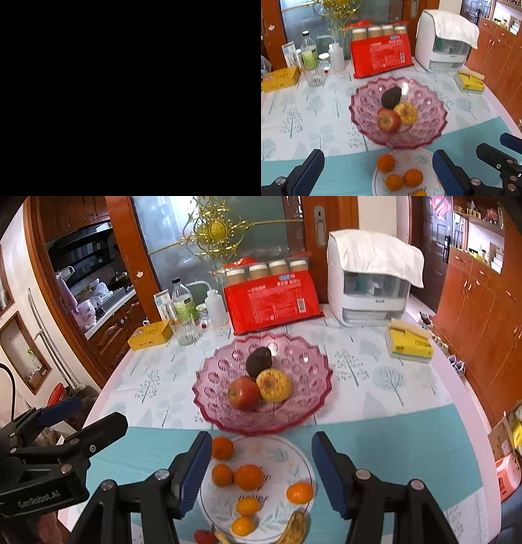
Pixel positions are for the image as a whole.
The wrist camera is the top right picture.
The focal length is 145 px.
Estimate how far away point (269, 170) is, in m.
0.301
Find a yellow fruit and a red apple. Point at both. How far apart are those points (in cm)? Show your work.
Yellow fruit: pixel (405, 113), depth ~ 39.6 cm
Red apple: pixel (388, 120), depth ~ 36.6 cm
Gap in the image plane ~ 5.3 cm
Depth gap = 39.6 - 36.6 = 3.0 cm
Straight-line distance = sqrt(gap in the image plane**2 + depth gap**2) = sqrt(5.3**2 + 3.0**2) = 6.1 cm
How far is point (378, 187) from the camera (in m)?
0.305
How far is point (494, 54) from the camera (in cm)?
140.4
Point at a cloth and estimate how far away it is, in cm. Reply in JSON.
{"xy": [455, 26], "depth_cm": 47.1}
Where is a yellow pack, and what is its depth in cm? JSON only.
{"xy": [468, 83], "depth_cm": 53.1}
